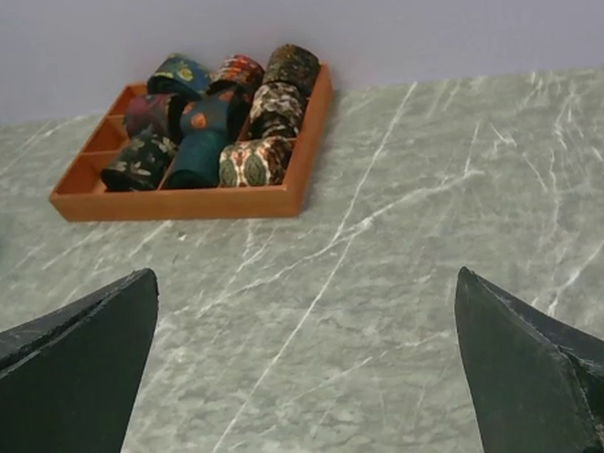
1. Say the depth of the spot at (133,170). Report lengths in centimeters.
65.5 centimeters
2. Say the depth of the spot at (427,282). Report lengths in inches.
20.6 inches
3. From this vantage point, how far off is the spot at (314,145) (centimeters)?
69.1 centimeters
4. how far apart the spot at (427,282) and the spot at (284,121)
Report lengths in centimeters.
27.6 centimeters
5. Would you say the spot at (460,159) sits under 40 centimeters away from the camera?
no
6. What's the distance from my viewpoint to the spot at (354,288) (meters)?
0.543 meters
